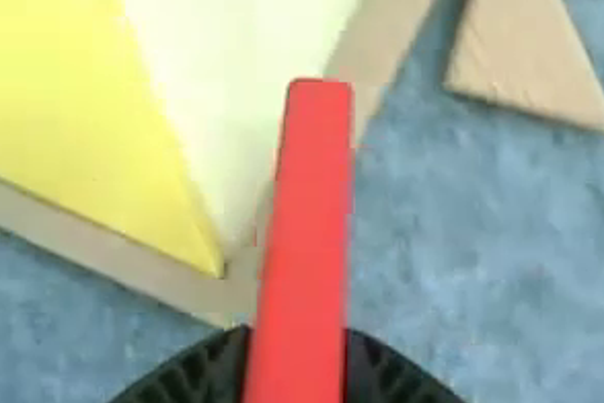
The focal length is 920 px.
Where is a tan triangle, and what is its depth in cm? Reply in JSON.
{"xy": [526, 19], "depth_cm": 15.7}
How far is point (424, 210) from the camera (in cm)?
18.1
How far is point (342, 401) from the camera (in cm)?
11.1
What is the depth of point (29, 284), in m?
0.190
